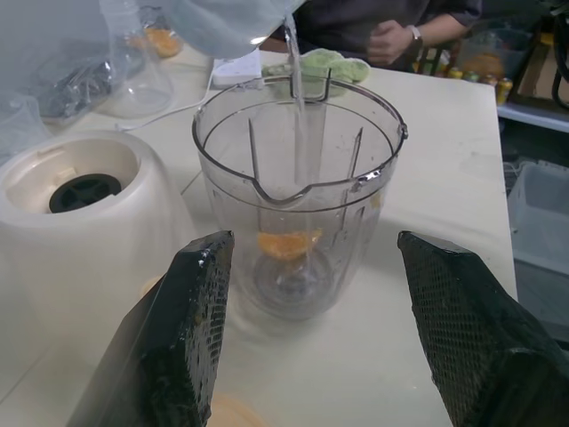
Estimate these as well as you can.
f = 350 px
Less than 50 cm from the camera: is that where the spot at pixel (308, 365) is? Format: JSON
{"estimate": true}

